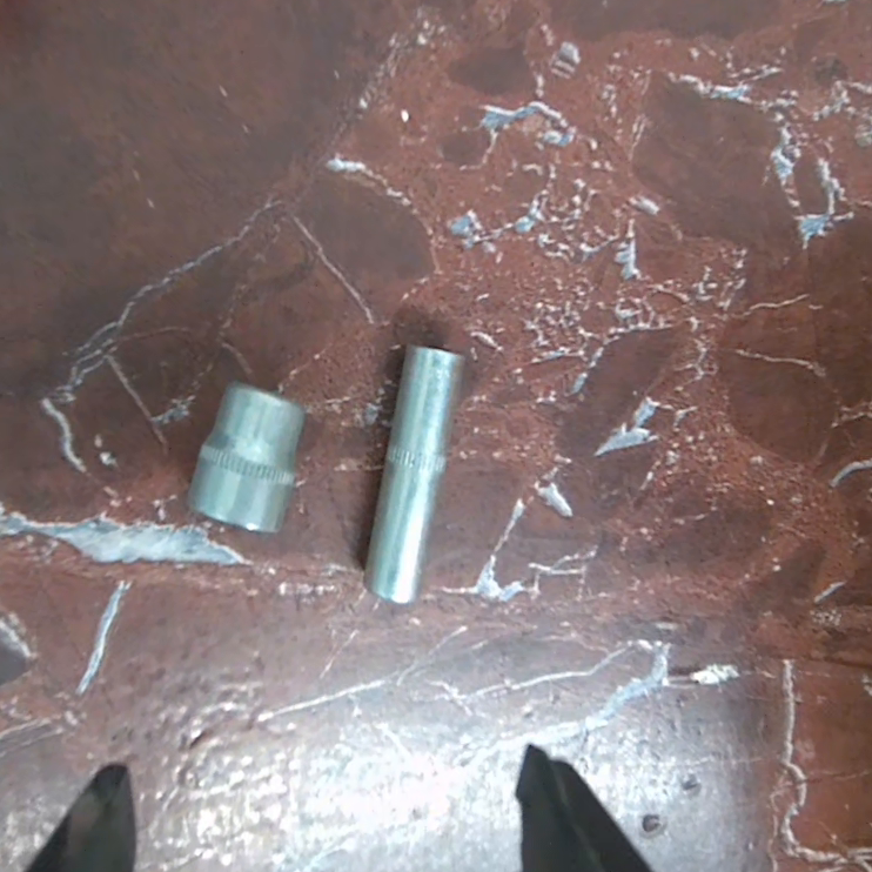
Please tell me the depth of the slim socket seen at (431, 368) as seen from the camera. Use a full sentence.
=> From where the picture was taken, the slim socket seen at (431, 368) is about 15.3 cm away.
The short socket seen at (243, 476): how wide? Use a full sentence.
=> The real width of the short socket seen at (243, 476) is roughly 1.7 cm.
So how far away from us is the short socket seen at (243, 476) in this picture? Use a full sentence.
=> The short socket seen at (243, 476) lies at roughly 14.1 cm from the camera.
